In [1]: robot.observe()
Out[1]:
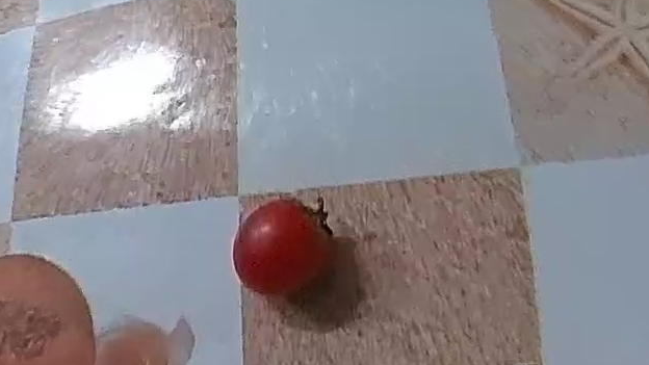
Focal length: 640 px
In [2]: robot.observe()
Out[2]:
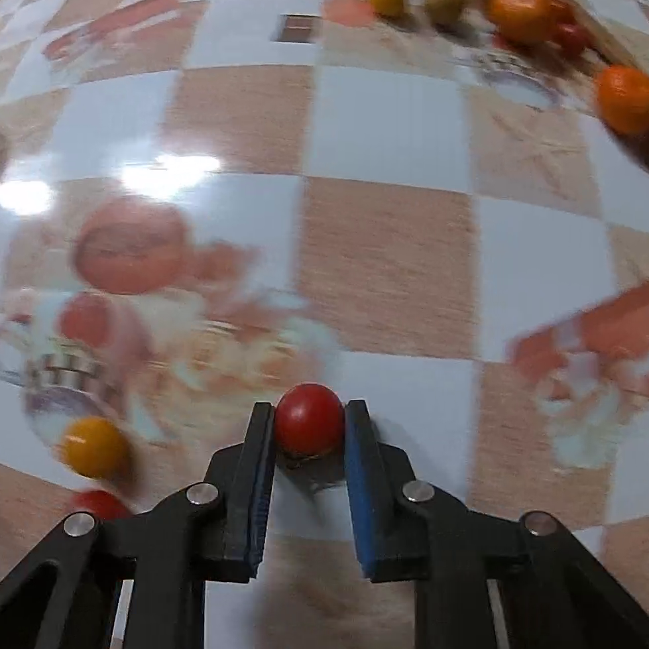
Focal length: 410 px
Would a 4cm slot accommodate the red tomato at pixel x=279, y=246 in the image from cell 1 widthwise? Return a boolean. True
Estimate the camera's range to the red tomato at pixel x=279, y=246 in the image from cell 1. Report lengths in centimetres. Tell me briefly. It's roughly 13.1cm from the lens.
